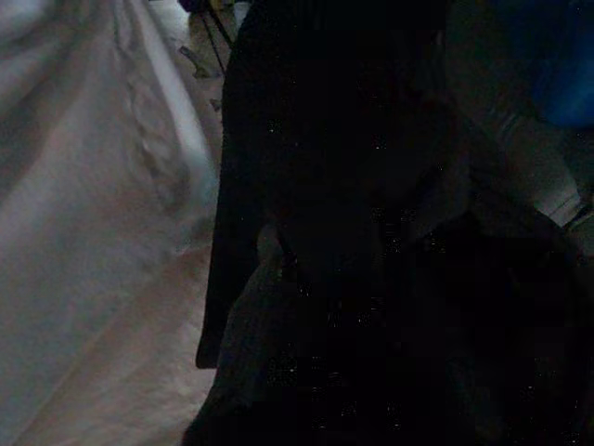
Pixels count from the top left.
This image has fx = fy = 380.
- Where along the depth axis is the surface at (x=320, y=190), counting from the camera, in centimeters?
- 6.1 centimeters
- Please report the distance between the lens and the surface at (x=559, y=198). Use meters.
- 0.444 meters
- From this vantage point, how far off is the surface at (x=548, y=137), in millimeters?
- 461 millimeters
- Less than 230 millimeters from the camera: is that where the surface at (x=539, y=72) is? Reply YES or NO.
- NO
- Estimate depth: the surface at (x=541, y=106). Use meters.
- 0.455 meters
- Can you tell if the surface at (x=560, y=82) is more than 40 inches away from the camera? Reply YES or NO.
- NO
